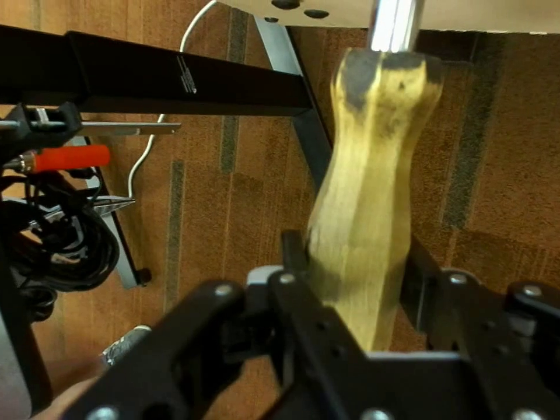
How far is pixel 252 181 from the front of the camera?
3.810 ft

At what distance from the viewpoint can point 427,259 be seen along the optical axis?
14.4 cm

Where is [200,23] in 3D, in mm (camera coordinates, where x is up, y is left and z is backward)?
(497, 213, -1137)

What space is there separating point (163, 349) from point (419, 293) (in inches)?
3.24

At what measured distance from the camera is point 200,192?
1261mm

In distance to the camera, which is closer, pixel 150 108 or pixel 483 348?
pixel 483 348

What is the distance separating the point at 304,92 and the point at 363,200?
0.903 m

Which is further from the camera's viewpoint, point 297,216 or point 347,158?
point 297,216

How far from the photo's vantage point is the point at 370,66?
127mm

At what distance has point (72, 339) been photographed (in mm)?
1767

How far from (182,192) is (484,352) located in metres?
1.261

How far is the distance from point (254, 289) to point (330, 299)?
29 mm

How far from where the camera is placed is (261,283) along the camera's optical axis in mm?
133

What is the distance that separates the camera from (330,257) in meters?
0.141

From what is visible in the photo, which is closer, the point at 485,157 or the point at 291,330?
the point at 291,330

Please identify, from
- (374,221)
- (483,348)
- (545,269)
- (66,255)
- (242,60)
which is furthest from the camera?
(242,60)

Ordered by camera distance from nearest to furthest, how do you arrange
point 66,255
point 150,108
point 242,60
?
point 66,255 → point 150,108 → point 242,60

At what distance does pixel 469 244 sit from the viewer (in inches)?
35.06

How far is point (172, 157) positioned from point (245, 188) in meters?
0.278

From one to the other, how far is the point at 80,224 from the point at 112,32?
104.5 cm

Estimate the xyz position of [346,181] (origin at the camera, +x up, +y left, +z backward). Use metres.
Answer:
(0.009, -0.021, -0.137)

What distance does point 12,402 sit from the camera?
285 mm

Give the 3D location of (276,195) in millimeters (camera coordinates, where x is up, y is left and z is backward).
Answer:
(39, 9, -1128)
